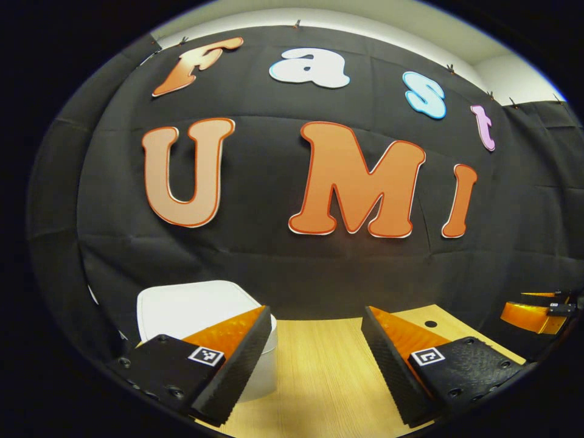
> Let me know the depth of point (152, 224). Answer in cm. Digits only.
48.5
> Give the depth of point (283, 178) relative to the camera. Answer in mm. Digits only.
454
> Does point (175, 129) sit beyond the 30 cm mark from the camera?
yes
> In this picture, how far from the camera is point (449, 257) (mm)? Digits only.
565
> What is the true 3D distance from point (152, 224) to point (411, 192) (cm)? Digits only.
76.8
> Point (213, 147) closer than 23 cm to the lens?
no
